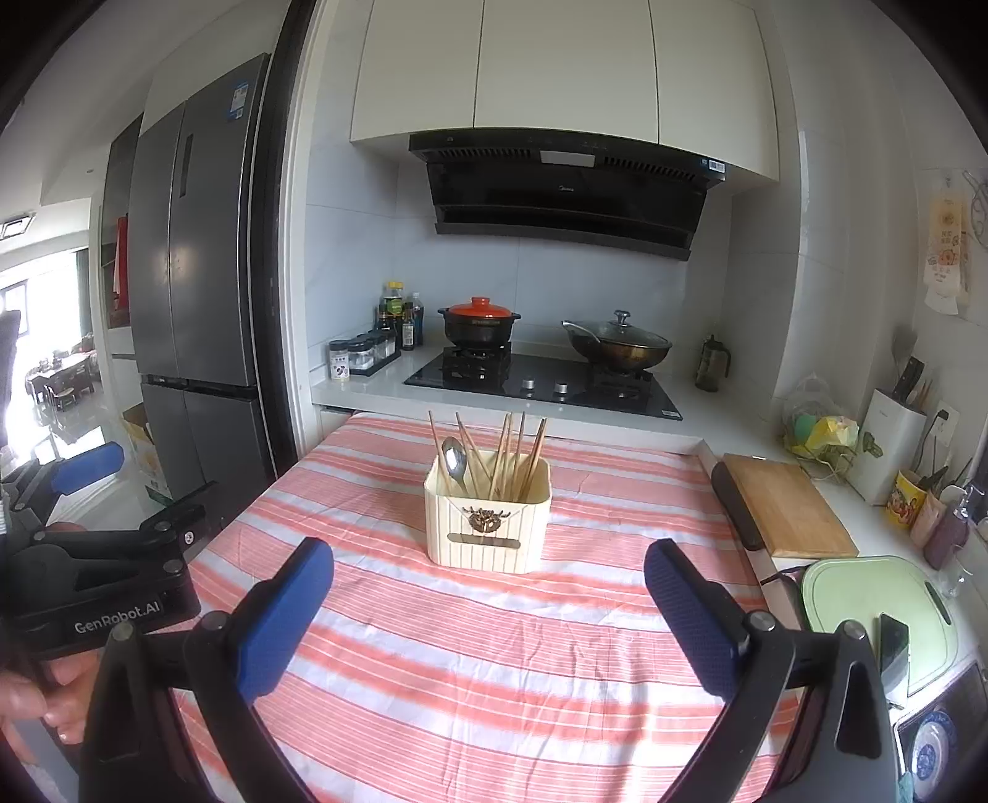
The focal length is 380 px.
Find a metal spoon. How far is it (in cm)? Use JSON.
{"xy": [454, 456], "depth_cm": 54.9}
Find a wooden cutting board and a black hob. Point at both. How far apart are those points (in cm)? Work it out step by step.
Wooden cutting board: pixel (797, 525), depth ≈ 46.2 cm
Black hob: pixel (499, 372), depth ≈ 110.6 cm
Difference across the image ≈ 58.4 cm
Depth difference = 110.6 − 46.2 = 64.4 cm
Total distance = √(difference across the image² + depth difference²) = √(58.4² + 64.4²) = 86.9 cm
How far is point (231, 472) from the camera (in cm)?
109.8
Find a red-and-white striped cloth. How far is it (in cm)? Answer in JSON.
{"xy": [430, 684], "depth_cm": 33.5}
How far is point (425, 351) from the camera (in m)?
1.314
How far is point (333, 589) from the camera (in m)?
0.442
